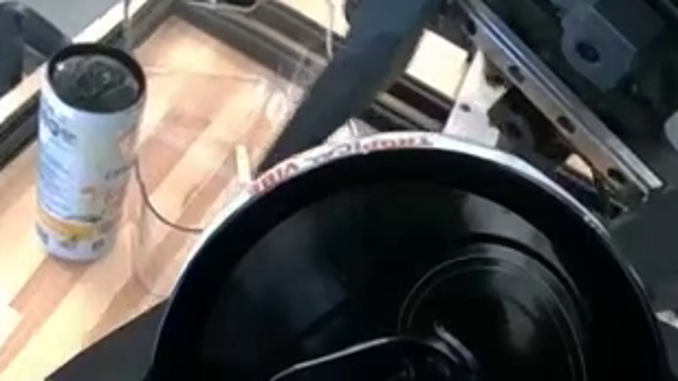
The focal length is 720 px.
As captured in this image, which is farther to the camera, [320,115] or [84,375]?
[320,115]

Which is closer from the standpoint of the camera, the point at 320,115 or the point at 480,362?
the point at 480,362

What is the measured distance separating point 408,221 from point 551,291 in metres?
0.02

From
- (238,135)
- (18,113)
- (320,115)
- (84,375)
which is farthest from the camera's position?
(238,135)

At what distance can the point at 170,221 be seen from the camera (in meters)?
0.54

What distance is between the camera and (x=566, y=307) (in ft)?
0.26

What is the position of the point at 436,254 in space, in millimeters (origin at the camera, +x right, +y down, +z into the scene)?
(11, 7, 81)

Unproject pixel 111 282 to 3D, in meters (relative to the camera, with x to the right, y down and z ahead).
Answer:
(-0.159, 0.065, 0.495)

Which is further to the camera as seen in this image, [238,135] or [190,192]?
[238,135]

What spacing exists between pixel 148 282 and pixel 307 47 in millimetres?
300

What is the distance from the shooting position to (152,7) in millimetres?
658

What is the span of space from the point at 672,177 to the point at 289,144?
10.2cm

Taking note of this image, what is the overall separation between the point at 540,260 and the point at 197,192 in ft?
1.66

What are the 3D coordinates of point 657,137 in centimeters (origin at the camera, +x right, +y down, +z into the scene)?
(8.6, -1.4, 19.3)

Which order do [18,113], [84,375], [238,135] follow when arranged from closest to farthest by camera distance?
[84,375] → [18,113] → [238,135]

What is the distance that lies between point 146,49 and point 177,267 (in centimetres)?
22.7

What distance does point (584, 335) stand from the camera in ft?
0.26

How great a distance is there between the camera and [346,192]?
8.3 cm

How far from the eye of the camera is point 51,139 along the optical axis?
403 mm

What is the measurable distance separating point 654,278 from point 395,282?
4.66 inches

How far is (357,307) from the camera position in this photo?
3.23 inches

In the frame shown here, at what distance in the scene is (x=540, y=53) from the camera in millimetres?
198

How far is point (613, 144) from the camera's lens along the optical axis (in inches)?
7.57
